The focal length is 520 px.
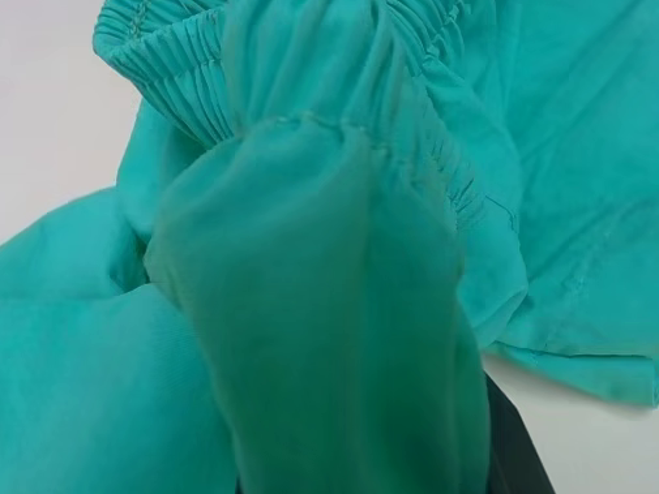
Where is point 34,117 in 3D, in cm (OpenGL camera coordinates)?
(-13.9, 6.1, -23.9)

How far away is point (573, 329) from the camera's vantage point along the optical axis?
0.143m

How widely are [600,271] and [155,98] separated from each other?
12.5 cm

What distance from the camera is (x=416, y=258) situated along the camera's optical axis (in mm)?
64

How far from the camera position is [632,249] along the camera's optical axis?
14.6 cm

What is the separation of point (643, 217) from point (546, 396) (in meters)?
0.059

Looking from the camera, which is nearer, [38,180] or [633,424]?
[633,424]

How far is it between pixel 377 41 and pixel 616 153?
0.373 ft

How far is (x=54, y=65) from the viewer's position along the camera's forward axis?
0.257m

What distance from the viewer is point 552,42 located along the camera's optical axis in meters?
0.157

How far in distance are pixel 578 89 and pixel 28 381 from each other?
0.160m

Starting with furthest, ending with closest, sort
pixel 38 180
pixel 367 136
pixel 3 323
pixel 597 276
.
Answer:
1. pixel 38 180
2. pixel 597 276
3. pixel 3 323
4. pixel 367 136

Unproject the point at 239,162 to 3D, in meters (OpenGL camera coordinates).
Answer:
(-0.010, 0.010, -0.060)

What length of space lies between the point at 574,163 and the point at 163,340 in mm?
128

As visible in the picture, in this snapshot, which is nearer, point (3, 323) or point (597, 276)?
point (3, 323)

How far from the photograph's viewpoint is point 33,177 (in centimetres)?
21.8

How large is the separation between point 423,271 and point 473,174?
51mm

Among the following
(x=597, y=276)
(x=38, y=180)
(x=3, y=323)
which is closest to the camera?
(x=3, y=323)

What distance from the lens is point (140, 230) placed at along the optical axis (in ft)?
0.393

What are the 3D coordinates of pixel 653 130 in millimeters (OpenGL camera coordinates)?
(94, 34, -150)

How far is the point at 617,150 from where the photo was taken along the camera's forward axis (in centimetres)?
15.0

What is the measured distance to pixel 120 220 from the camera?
0.411ft

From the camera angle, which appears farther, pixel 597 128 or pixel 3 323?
pixel 597 128
